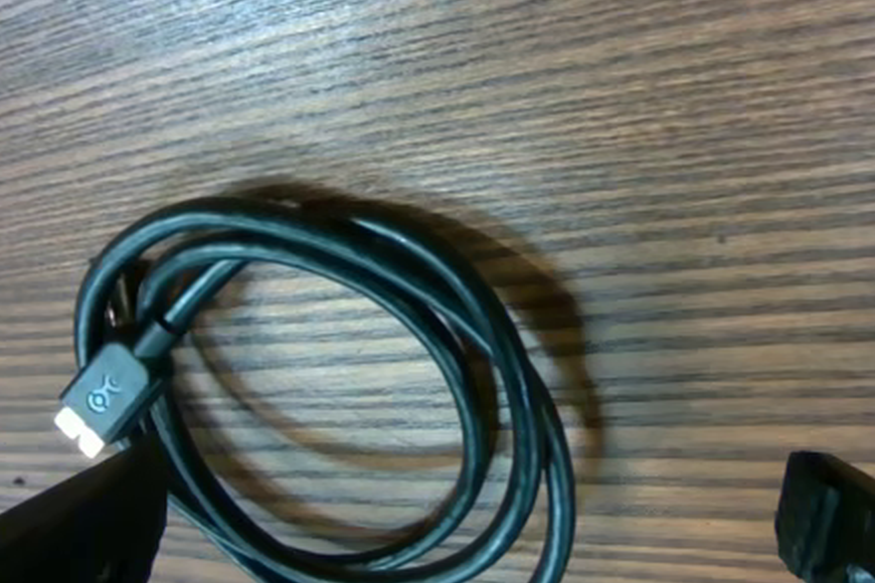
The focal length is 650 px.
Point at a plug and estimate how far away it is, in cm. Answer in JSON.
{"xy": [107, 399], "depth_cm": 13.2}
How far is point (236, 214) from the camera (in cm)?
11.7
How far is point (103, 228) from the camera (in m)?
0.143
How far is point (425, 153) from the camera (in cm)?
11.3
